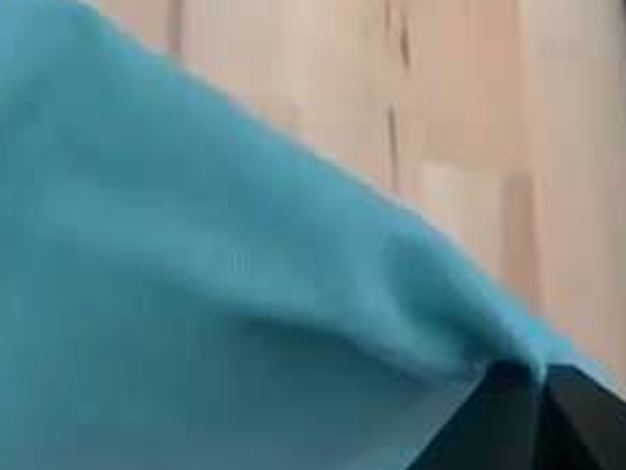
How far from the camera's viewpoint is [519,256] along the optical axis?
0.986ft

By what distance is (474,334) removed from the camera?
104 mm

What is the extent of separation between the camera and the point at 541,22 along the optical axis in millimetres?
340

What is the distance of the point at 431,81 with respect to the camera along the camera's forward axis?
31.4 centimetres

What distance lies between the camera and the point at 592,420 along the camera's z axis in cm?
8.2

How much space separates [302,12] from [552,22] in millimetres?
106

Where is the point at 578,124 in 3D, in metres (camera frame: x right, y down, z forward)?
(0.104, -0.043, 0.329)

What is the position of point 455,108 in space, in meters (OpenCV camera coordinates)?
(0.053, -0.046, 0.314)

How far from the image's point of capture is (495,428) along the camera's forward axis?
0.268ft

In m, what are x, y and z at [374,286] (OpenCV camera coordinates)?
(0.008, 0.007, 0.111)

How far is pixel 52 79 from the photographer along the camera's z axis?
0.425 feet

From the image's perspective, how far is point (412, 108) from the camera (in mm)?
308

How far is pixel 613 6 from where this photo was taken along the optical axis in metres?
0.35
